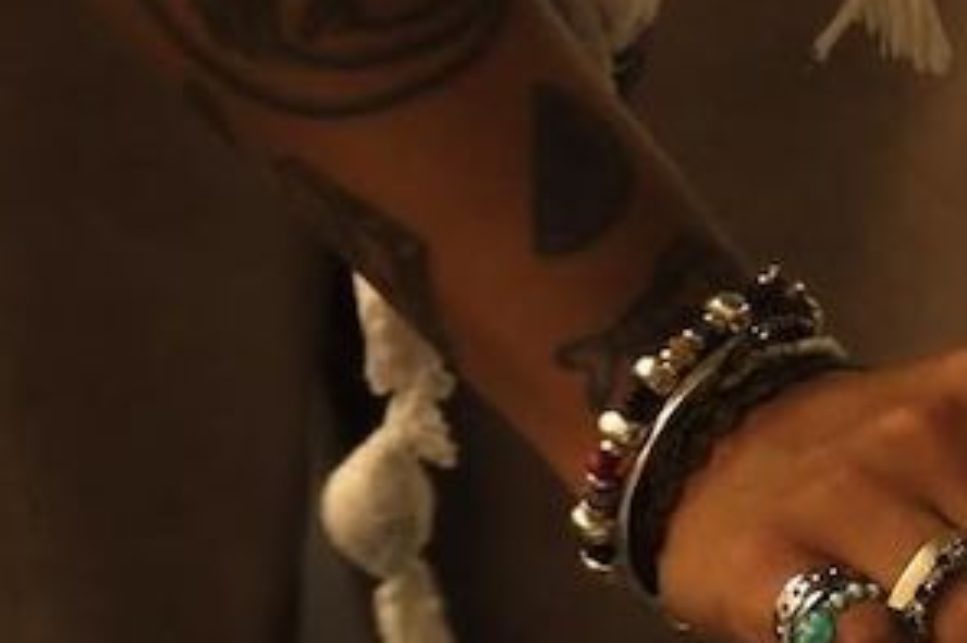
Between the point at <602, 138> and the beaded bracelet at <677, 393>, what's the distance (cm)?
6.1 cm
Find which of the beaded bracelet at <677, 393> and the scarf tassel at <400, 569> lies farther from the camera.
the scarf tassel
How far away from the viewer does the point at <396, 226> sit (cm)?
94.5 cm
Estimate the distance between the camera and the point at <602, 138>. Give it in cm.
94.1 cm
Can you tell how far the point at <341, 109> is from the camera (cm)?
93.9 cm
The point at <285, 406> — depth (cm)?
113.3 cm
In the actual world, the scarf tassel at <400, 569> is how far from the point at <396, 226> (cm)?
22.5 cm
